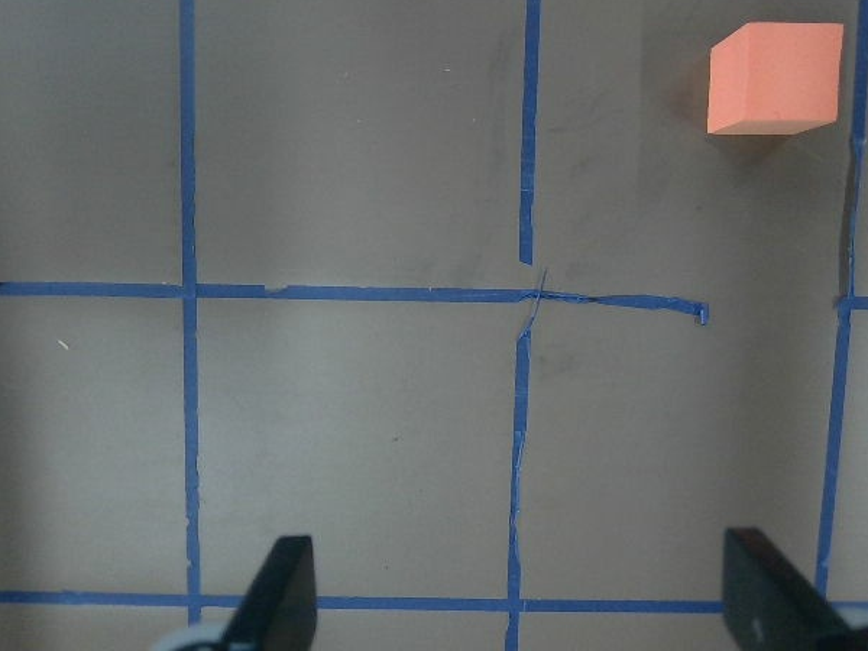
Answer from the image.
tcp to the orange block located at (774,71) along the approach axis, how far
28.1 centimetres.
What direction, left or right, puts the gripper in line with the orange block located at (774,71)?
Right.
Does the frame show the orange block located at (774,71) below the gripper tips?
No.
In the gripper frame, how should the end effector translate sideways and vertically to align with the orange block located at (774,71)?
Right 18.0 centimetres and up 17.7 centimetres.
